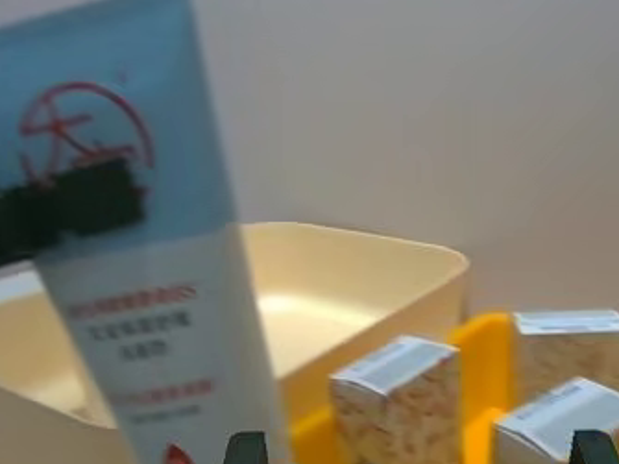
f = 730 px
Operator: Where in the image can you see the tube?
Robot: <133, 237>
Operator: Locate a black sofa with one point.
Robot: Black sofa not visible.
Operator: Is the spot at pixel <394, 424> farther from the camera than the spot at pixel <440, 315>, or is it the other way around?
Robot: The spot at pixel <440, 315>.
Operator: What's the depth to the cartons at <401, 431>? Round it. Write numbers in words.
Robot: Thirty-three centimetres.
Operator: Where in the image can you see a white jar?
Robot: White jar not found.
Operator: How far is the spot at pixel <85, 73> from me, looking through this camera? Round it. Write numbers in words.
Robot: Twenty centimetres.
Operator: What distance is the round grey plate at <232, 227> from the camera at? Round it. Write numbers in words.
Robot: Not in frame.
